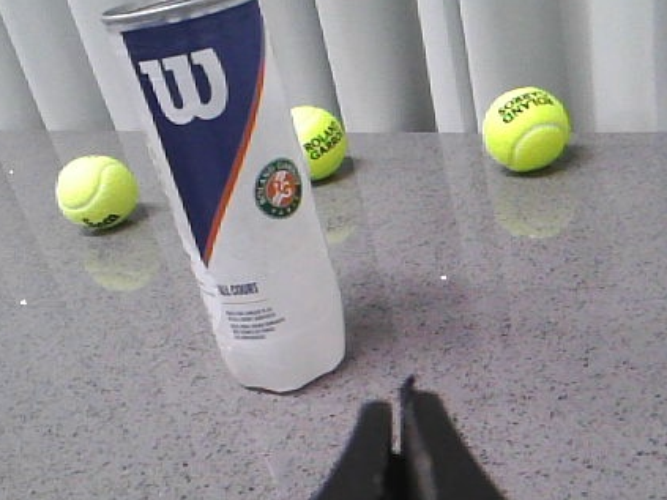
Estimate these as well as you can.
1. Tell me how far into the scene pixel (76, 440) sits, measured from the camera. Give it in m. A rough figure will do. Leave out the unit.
0.44
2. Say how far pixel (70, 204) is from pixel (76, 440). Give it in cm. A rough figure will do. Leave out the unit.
31
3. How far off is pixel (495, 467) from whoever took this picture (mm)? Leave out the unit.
344
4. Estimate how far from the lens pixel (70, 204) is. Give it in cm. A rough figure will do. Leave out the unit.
69
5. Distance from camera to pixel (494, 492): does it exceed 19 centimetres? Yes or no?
no
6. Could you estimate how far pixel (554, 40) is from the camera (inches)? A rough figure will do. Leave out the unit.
26
